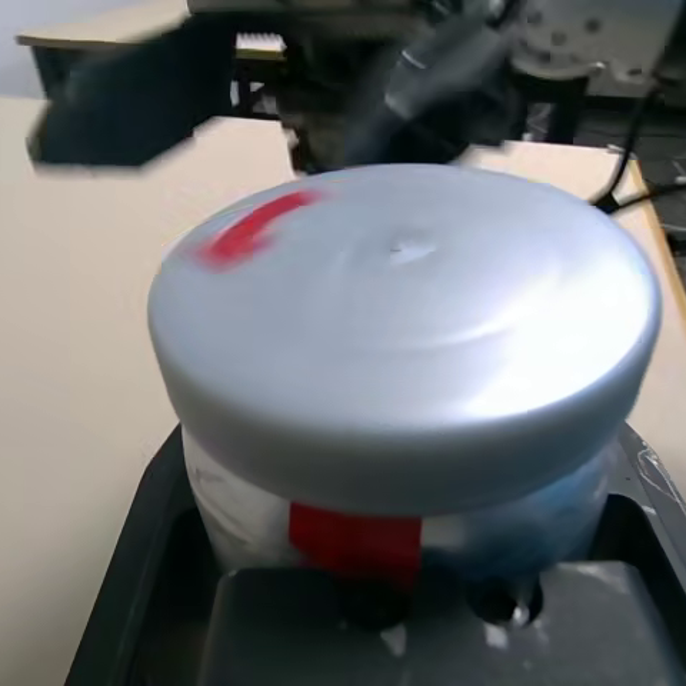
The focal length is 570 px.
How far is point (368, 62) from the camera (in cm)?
17.5
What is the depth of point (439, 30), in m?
0.159
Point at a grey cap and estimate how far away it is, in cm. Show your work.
Pixel: (403, 339)
Endpoints: (153, 340), (653, 340)
Span in pixels = 653 − 153 = 500 px
True span ≈ 5.5 cm
Depth = focal length × true span ÷ span in pixels = 570 × 5.5 ÷ 500 = 6.3 cm
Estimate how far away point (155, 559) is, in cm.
7.3
